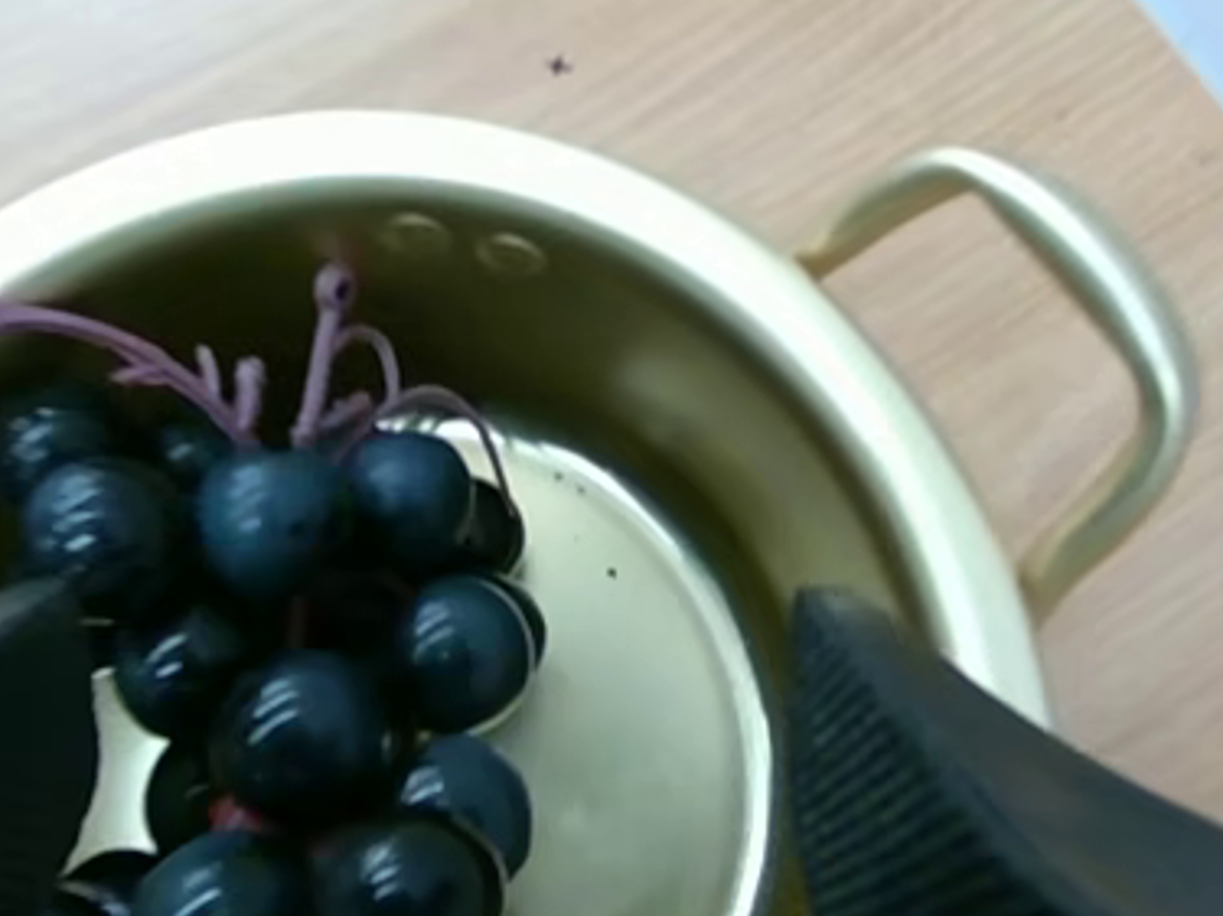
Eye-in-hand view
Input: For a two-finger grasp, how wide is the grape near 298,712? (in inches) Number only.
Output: 0.8
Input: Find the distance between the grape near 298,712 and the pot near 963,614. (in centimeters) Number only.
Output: 7.9
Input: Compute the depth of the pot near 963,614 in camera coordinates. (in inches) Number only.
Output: 5.8
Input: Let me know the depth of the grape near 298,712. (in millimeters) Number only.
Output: 150
